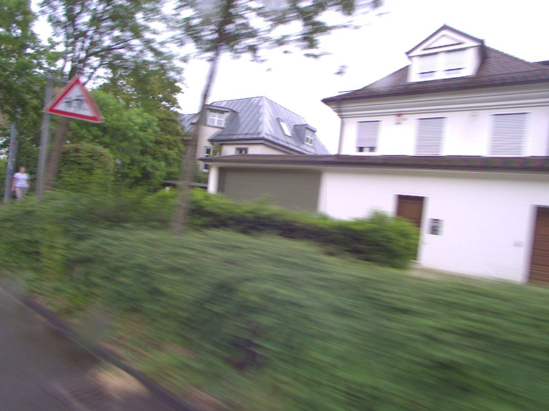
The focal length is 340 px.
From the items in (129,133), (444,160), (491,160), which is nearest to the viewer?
(491,160)

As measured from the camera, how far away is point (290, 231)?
7.48 metres

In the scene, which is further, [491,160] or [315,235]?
[491,160]

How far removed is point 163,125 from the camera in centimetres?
2226

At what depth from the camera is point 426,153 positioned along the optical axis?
12.8 m

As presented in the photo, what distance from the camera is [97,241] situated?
4667mm

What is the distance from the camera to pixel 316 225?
22.0 ft

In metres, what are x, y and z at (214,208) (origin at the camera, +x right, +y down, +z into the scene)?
(-1.50, 0.07, 8.71)

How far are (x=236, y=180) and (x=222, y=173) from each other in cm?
100

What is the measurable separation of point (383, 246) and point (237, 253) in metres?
3.02

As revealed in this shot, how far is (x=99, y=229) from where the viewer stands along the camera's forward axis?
495 cm

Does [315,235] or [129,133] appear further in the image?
[129,133]

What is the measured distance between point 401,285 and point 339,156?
28.7 ft

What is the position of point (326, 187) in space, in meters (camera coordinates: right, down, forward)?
(2.12, -0.71, 13.56)

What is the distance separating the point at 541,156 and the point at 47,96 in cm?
1749

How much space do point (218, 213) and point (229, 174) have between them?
9.24 meters

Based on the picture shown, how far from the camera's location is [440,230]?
10710mm

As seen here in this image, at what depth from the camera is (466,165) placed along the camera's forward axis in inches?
409

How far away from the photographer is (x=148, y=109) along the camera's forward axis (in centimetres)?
818

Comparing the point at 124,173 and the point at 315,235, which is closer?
the point at 315,235

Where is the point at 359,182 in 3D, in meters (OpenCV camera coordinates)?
(3.22, -0.83, 12.69)

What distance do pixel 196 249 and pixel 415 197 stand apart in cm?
948

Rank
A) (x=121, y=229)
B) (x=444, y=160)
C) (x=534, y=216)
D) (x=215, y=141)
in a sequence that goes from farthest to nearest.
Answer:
(x=215, y=141) → (x=444, y=160) → (x=534, y=216) → (x=121, y=229)
